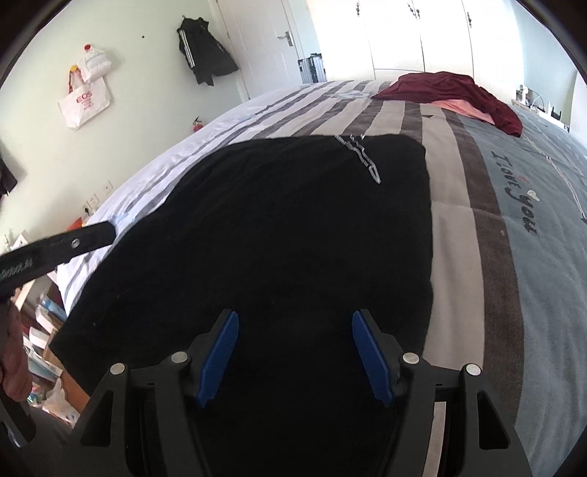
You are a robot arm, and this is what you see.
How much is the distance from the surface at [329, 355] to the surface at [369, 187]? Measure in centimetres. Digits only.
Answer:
13.5
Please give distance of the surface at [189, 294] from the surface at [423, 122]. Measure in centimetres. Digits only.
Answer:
48.5
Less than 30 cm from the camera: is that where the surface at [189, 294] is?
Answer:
Yes.
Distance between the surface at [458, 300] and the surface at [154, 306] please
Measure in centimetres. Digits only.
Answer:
22.2
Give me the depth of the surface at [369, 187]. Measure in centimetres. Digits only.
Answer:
17.5
